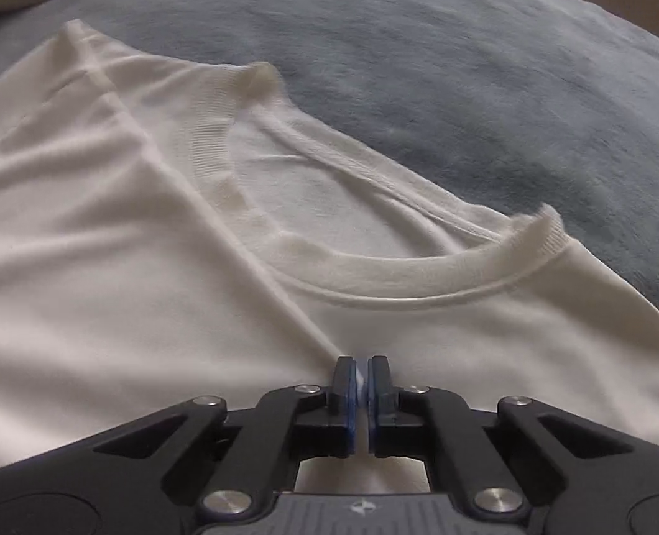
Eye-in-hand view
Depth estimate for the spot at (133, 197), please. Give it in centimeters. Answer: 19.0 centimeters
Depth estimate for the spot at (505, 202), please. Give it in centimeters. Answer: 20.9 centimeters
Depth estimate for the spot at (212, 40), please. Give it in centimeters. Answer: 27.4 centimeters
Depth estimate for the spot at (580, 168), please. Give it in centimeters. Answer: 22.7 centimeters
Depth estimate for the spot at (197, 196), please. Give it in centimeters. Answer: 19.2 centimeters
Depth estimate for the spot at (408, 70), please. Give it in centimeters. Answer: 26.8 centimeters
